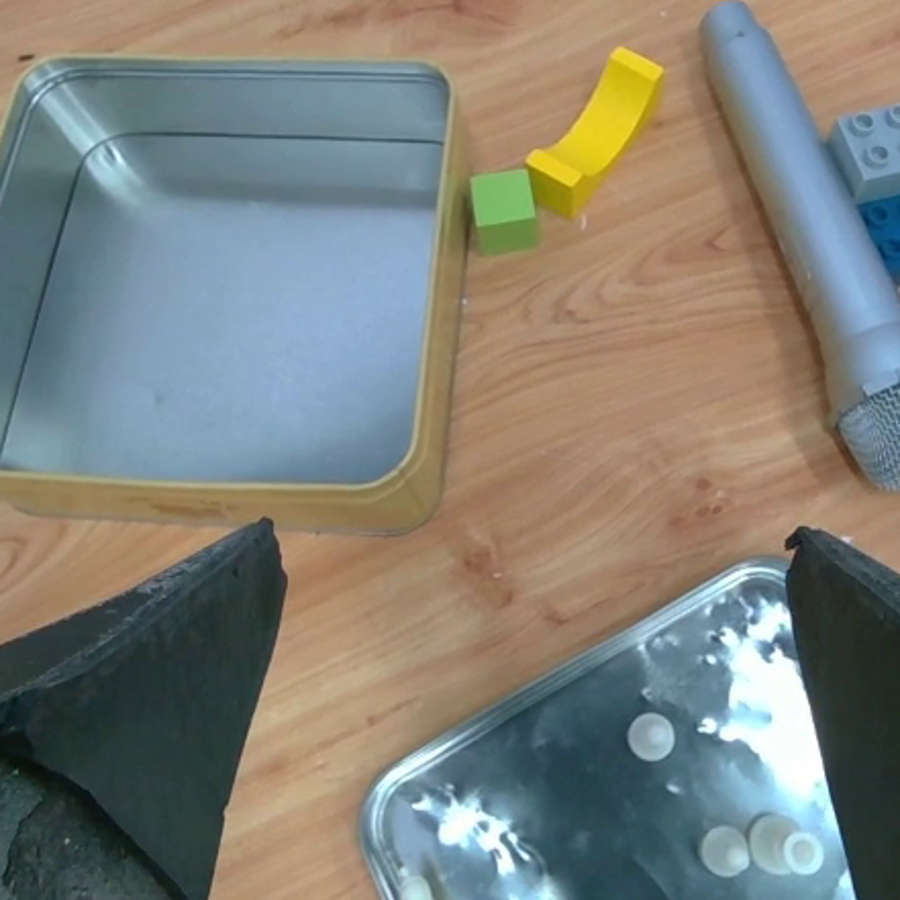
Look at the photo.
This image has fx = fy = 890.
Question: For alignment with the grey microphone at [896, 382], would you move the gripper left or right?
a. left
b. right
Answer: b

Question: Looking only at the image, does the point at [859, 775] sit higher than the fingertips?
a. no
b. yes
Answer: a

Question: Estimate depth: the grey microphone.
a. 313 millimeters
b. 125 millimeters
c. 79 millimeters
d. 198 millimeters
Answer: a

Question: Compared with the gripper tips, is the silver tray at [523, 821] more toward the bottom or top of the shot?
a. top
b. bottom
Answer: b

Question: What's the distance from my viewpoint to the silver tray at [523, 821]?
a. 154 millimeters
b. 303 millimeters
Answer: b

